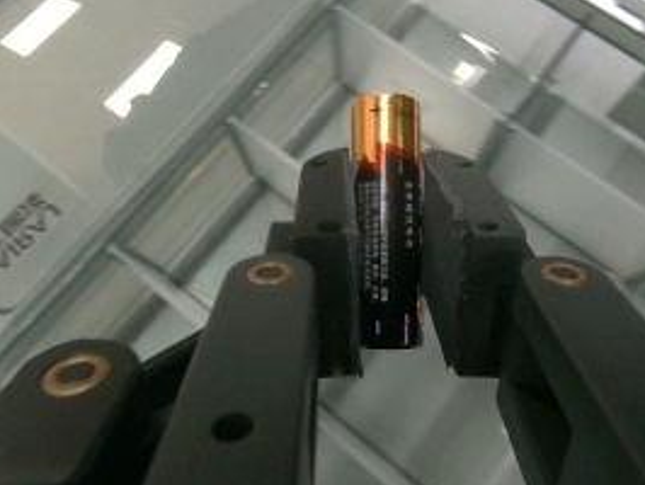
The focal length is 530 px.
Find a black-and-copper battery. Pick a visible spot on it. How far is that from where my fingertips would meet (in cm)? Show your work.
Where the fingertips would meet: at (379, 219), depth: about 10.8 cm
Black-and-copper battery: at (386, 115), depth: about 10.5 cm
Ahead = object depth - fingertip depth = 10.5 - 10.8 = -0.3 cm
Right of the fingertips: about 0.1 cm
Down from the fingertips: about -2.1 cm
Straight-line distance = sqrt(ahead^2 + right^2 + down^2) = sqrt((-0.3)^2 + 0.1^2 + (-2.1)^2) = 2.1 cm
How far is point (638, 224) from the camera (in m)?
0.147
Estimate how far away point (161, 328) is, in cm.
17.4
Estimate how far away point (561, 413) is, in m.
0.080
